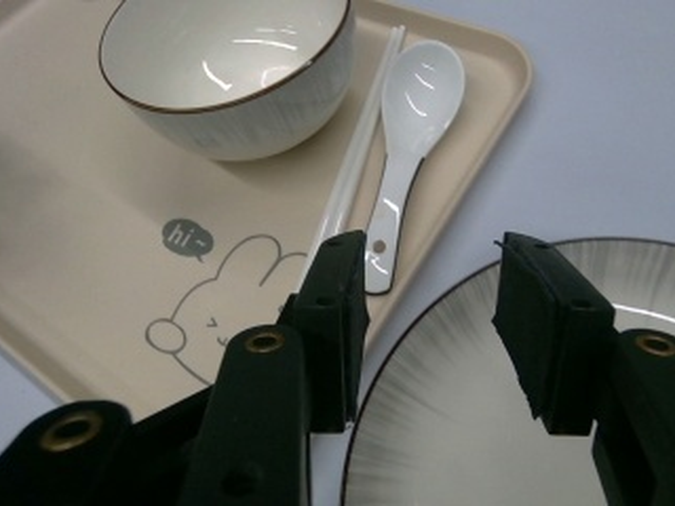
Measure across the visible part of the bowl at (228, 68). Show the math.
Physical size ~ 10.4 cm
Opposite edges: (106, 80), (349, 80)
Size in pixels = 349 - 106 = 243 px
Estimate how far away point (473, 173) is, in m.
0.218
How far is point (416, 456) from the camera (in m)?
0.168
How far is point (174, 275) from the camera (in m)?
0.221
